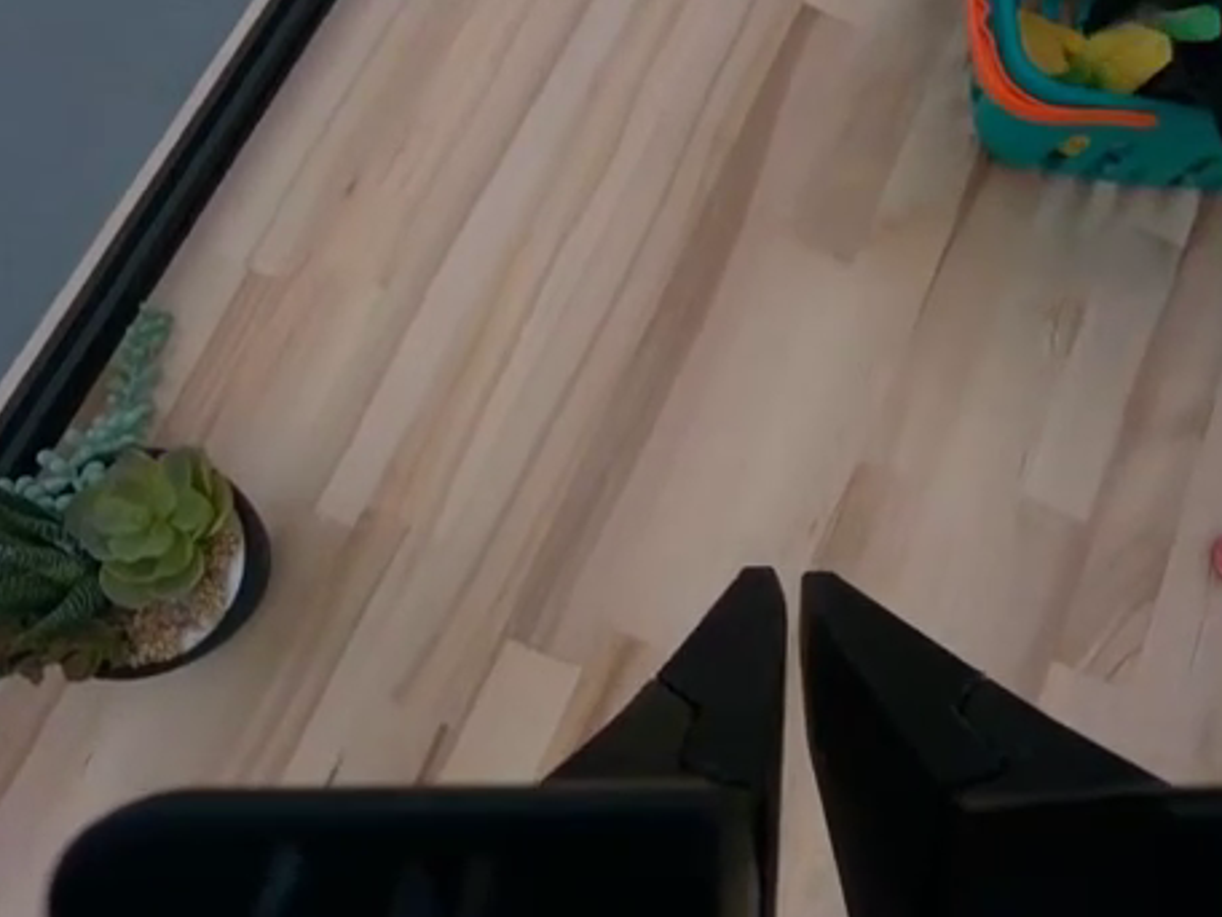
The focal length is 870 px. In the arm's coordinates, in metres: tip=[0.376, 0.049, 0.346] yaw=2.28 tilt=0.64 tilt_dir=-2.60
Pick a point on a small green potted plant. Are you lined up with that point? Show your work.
Small green potted plant: at (146, 542)
Where the gripper would land if lowered straight down: (654, 692)
Offset right in the picture ≈ -0.219 m
Offset up in the picture ≈ 0.058 m
Picture right, in the arm's axes = (cos(yaw), sin(yaw)) = (cos(2.28), sin(2.28)) = (-0.651, 0.759)
Picture up, in the arm's axes = (-sin(yaw), cos(yaw)) = (-0.759, -0.651)
Move = offset right × picture right + offset up × picture up = -0.219 × (-0.651, 0.759) + 0.058 × (-0.759, -0.651) = (0.099, -0.204) m
New position = tip + move = (0.376, 0.049) + (0.099, -0.204) = (0.475, -0.155) m
Length of the move = √(0.099² + (-0.204)²) = 0.227 m
Lined up (within 0.02 m)? 0.227 ≥ 0.02, so no
